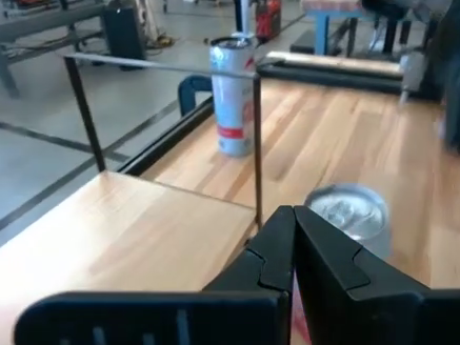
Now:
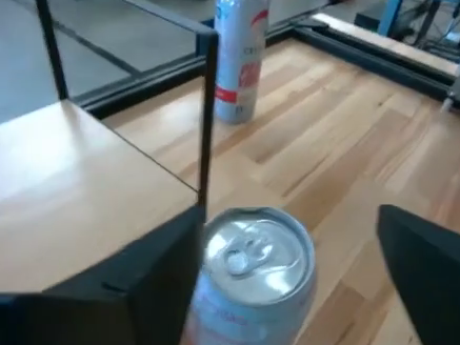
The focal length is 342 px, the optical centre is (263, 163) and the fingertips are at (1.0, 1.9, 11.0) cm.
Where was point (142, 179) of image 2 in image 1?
[202, 210]
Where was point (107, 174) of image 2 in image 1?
[171, 214]
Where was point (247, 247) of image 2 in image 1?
[338, 210]
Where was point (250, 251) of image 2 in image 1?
[341, 212]
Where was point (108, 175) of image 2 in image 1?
[173, 215]
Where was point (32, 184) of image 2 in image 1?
[114, 240]
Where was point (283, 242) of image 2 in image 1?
[357, 202]
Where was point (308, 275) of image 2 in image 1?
[386, 215]
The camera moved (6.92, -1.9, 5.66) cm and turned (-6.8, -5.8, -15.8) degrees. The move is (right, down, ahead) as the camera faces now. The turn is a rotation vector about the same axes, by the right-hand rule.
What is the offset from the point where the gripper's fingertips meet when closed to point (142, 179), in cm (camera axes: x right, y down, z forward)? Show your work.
Match in image 1: (202, 210)
Lens distortion: small
With the camera's turn undone = (202, 210) rotated by (6.8, 5.8, 15.8) degrees = (232, 156)
Disparity in x = 232 − 142 = 90 px
Pixels from centre = 232 − 263 = -31 px
Depth = (focal length × move right − pixels from centre × move ahead) ÷ disparity = (342 × 6.92 − (-31) × 5.66) ÷ 90 = (2366.64 − (-175.46)) ÷ 90 = 2542.1 ÷ 90 = 28.2 cm
Right of the camera = (x − centre x) × depth ÷ focal length = (142 − 263) × 28.2 ÷ 342 = -10.0 cm
Down from the camera = (y − centre y) × depth ÷ focal length = (179 − 163) × 28.2 ÷ 342 = 1.3 cm
From the fingertips = (right, down, depth) − fingertips = (-10.0, 1.3, 28.2) − (1.0, 1.9, 11.0) = (-11.0, -0.6, 17.2) cm
Between the fingers? no
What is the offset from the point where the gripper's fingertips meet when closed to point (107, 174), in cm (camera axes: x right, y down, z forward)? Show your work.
Match in image 1: (171, 214)
Lens distortion: small
With the camera's turn undone = (171, 214) rotated by (6.8, 5.8, 15.8) degrees = (203, 151)
Disparity in x = 203 − 107 = 96 px
Pixels from centre = 203 − 263 = -60 px
Depth = (focal length × move right − pixels from centre × move ahead) ÷ disparity = (342 × 6.92 − (-60) × 5.66) ÷ 96 = (2366.64 − (-339.6)) ÷ 96 = 2706.24 ÷ 96 = 28.2 cm
Right of the camera = (x − centre x) × depth ÷ focal length = (107 − 263) × 28.2 ÷ 342 = -12.9 cm
Down from the camera = (y − centre y) × depth ÷ focal length = (174 − 163) × 28.2 ÷ 342 = 0.9 cm
From the fingertips = (right, down, depth) − fingertips = (-12.9, 0.9, 28.2) − (1.0, 1.9, 11.0) = (-13.9, -1.0, 17.2) cm
Between the fingers? no
